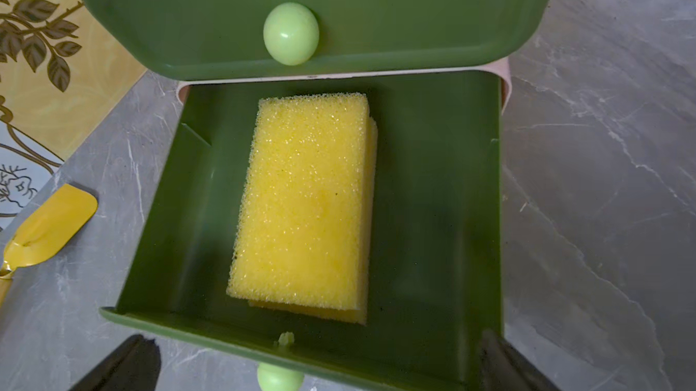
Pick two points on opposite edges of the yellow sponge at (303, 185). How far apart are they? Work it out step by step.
Real size: about 11.8 cm
Edge pixels: (295, 312), (309, 95)
Apparent size = sqrt((309 - 295)^2 + (312 - 95)^2) = 217 px
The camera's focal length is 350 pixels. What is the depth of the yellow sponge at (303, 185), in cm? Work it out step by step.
Distance = focal length * real size / apparent size = 350 * 11.8 / 217 = 19.0 cm
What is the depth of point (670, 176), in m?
0.26
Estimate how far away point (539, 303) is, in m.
0.25
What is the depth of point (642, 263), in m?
0.24
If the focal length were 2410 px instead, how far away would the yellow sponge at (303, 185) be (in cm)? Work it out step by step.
Distance = focal length * real size / apparent size = 2410 * 11.8 / 217 = 131.1 cm
